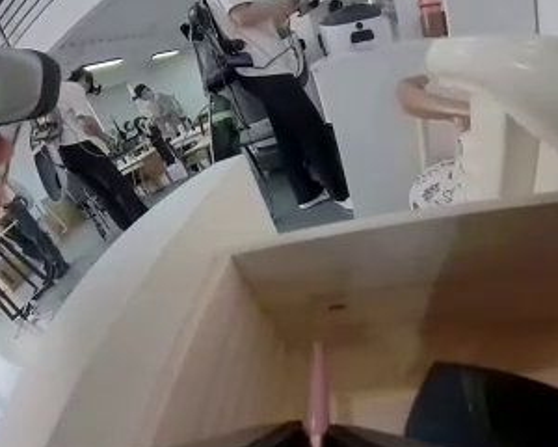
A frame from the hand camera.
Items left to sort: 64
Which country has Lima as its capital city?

Peru

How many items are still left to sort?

There are 64 items left to sort.

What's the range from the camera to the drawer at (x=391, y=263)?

About 11.5 centimeters from the camera.

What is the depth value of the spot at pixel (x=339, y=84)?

That's 73.0 centimeters.

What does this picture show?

A tilted view over an open wooden drawer holding a dark object, with people standing and working in a bright room behind it.

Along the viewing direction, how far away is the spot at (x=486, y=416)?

Estimated at 7.3 centimeters.

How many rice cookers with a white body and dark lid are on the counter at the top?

One

